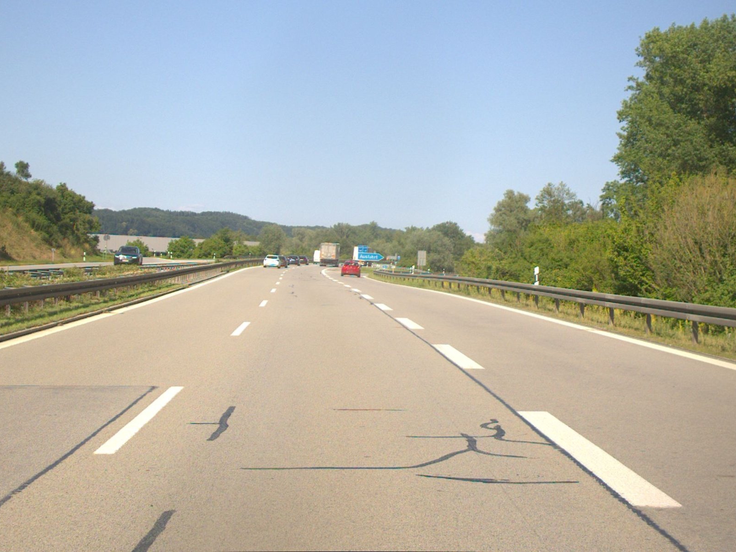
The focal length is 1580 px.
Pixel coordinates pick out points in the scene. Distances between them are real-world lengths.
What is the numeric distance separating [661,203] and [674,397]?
58844 millimetres

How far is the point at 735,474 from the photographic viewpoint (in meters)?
11.3

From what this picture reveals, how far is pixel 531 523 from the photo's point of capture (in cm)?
909

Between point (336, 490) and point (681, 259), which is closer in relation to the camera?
point (336, 490)

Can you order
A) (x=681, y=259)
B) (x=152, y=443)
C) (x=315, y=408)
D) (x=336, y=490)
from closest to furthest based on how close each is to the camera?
(x=336, y=490) → (x=152, y=443) → (x=315, y=408) → (x=681, y=259)

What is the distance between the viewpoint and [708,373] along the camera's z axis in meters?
21.1

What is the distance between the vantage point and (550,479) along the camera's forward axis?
1088 centimetres

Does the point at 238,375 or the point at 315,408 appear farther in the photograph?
the point at 238,375

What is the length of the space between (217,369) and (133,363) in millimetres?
1526

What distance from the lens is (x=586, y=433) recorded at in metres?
13.8

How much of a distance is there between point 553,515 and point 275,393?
8.34 meters

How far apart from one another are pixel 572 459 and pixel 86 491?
3877 mm

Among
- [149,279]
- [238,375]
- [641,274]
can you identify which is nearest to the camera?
[238,375]

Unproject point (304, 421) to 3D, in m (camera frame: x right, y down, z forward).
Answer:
(-0.59, 1.33, 14.54)

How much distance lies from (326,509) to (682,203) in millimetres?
67204

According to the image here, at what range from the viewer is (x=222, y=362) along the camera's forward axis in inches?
868

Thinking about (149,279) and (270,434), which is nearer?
(270,434)

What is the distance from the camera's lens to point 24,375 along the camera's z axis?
64.1ft

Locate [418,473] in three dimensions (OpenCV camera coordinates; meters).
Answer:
(0.36, 1.39, 11.19)

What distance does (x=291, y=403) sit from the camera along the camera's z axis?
53.5 feet

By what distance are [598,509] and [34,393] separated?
355 inches

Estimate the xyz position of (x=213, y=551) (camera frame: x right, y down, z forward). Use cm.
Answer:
(-79, 140, 807)

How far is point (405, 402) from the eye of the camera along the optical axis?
16.5 metres
